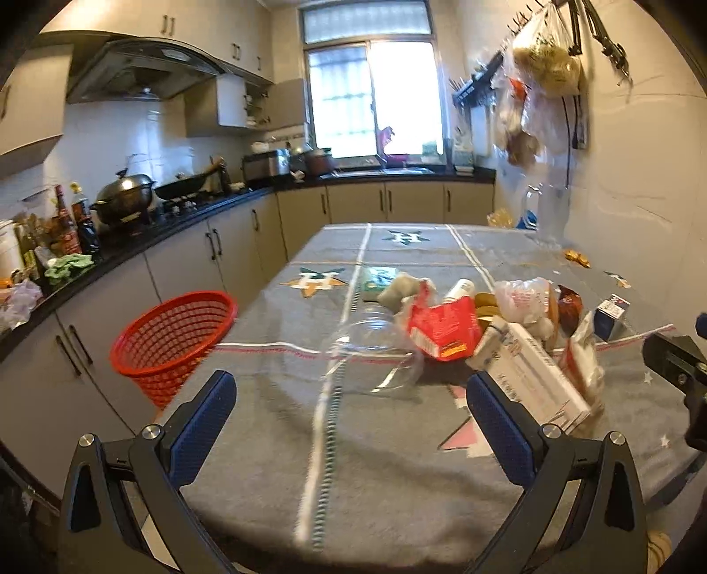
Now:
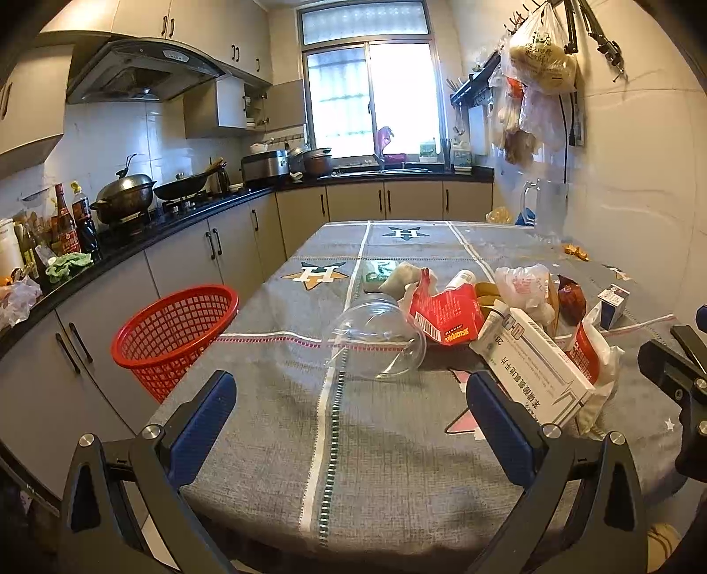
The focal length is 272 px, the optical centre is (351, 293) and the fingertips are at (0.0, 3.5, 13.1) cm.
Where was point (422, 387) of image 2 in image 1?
[417, 403]
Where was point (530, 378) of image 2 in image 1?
[525, 396]
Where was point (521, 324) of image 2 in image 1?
[518, 341]
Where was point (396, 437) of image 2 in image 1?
[389, 454]
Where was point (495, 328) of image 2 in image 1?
[492, 344]
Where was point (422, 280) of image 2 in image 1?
[420, 292]
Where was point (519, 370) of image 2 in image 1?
[515, 386]
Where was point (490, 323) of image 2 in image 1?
[488, 339]
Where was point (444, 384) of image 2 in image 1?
[439, 400]
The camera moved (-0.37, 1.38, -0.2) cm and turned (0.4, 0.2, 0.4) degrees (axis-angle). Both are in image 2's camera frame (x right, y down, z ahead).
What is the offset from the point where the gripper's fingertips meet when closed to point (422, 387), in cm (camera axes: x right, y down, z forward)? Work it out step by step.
Same point in image 1: (417, 403)
Lens distortion: too large to triangulate
Estimated depth ≈ 20.6 cm
Right of the camera ≈ 5.7 cm
Down from the camera ≈ 7.6 cm
Offset = (right, down, depth) - fingertips = (5.7, 7.6, 20.6) - (0.0, 3.5, 13.1) = (5.7, 4.1, 7.5) cm
Between the fingers? no
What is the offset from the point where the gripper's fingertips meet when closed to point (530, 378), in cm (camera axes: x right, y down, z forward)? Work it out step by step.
Same point in image 1: (525, 396)
Lens distortion: too large to triangulate
Estimated depth ≈ 16.6 cm
Right of the camera ≈ 13.5 cm
Down from the camera ≈ 6.4 cm
Offset = (right, down, depth) - fingertips = (13.5, 6.4, 16.6) - (0.0, 3.5, 13.1) = (13.5, 2.9, 3.5) cm
Between the fingers? no
